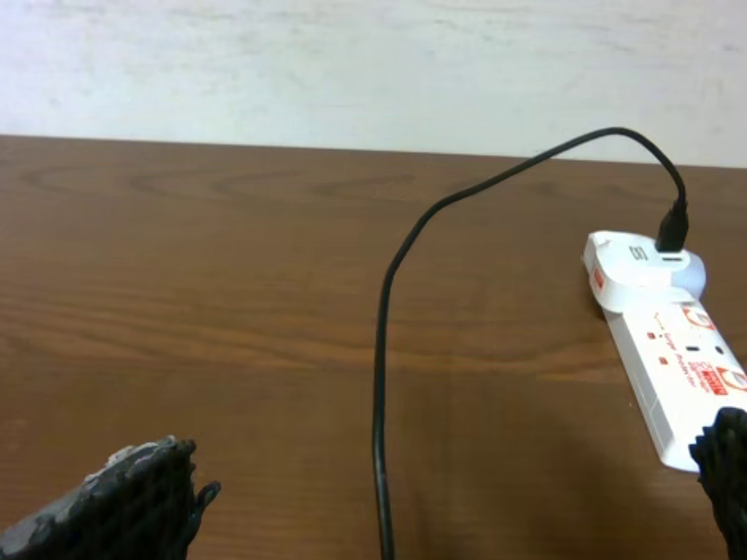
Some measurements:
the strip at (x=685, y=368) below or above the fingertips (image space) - above
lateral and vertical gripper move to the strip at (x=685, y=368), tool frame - 14.2 centimeters right, then 9.1 centimeters down
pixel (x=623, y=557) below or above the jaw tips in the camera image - below
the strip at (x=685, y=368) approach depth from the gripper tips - 16.9 centimeters
